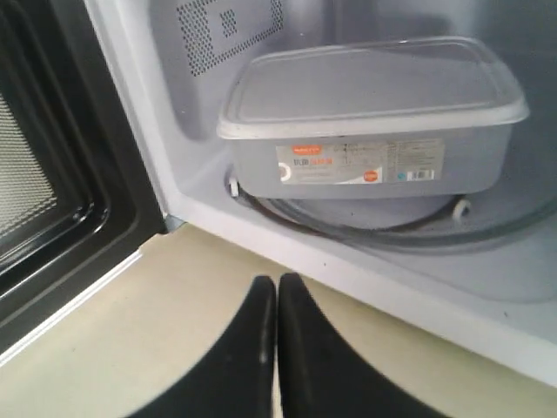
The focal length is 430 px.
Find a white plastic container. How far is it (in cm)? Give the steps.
Pixel: (365, 97)
Edges: (217, 132), (528, 110)
Size in pixels = √((528 - 217)² + (132 - 110)²) = 312 px
Real size ≈ 18.2 cm
Depth = focal length × real size / size in pixels = 430 × 18.2 / 312 = 25.1 cm
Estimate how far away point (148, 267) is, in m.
0.34
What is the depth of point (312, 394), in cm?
6.4
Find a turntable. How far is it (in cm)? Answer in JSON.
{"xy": [487, 228], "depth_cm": 26.9}
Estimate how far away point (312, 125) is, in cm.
25.8
